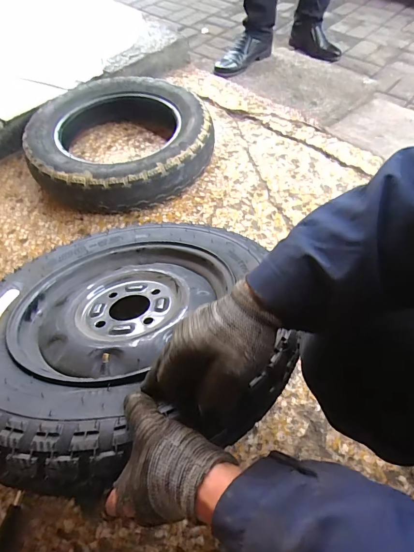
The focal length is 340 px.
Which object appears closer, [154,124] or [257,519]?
[257,519]

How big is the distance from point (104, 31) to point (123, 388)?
1504 millimetres

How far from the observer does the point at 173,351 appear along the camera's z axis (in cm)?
28.3

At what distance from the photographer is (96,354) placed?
426 mm

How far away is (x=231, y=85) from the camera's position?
119.2cm

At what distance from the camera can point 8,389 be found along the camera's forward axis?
1.189 feet

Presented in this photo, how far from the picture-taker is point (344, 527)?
0.20 meters

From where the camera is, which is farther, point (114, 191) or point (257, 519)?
point (114, 191)

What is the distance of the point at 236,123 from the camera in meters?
1.04

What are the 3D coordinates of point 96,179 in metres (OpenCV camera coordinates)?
(-0.240, -0.211, 0.739)

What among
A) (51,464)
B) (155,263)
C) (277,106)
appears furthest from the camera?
(277,106)

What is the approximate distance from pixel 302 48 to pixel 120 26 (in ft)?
3.20

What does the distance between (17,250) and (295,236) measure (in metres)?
0.71

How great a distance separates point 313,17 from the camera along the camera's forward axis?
1.69 m

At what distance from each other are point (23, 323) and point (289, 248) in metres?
0.41

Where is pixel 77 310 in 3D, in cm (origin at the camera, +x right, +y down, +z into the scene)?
(-19.7, 5.2, 51.5)

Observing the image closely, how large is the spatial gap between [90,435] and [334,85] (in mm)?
1448

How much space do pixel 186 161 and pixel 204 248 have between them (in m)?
0.29

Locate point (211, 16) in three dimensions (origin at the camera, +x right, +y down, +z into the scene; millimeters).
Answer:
(25, -1557, 2030)

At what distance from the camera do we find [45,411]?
33.0cm

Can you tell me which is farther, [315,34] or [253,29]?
[315,34]

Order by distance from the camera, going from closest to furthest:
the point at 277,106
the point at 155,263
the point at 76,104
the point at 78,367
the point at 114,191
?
the point at 78,367
the point at 155,263
the point at 114,191
the point at 76,104
the point at 277,106

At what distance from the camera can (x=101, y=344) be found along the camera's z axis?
450 millimetres
